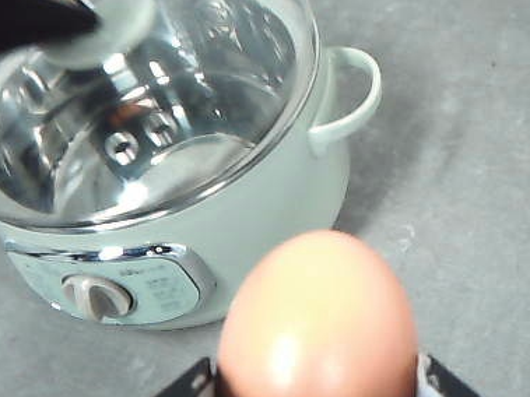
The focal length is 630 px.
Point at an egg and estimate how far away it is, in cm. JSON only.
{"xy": [316, 358], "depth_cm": 11.1}
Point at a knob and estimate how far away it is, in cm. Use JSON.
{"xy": [97, 297], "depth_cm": 35.7}
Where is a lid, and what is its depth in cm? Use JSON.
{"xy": [125, 122], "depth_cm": 49.6}
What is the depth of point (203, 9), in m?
0.437
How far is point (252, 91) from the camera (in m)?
0.472
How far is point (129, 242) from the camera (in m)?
0.334
